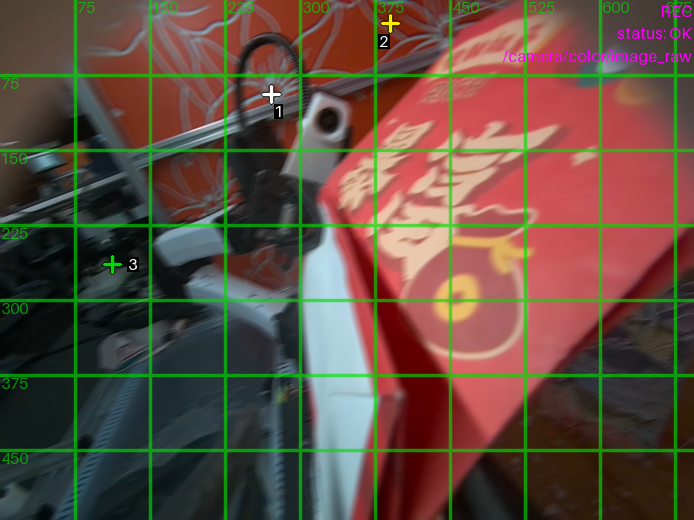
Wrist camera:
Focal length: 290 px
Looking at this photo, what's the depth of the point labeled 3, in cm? 117.3
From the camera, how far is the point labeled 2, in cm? 61.9
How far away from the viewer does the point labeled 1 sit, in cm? 63.2
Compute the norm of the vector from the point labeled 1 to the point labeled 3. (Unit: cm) 101.2
